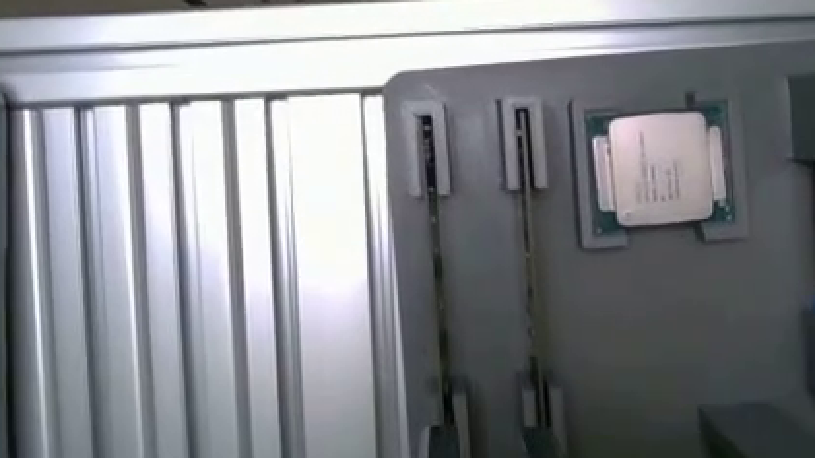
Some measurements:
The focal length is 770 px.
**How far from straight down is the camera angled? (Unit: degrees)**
5°

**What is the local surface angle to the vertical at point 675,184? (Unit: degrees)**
88°

